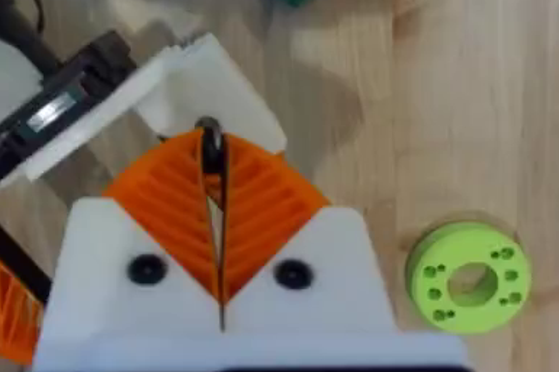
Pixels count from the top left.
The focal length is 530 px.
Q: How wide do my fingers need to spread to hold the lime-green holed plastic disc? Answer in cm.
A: about 9.1 cm
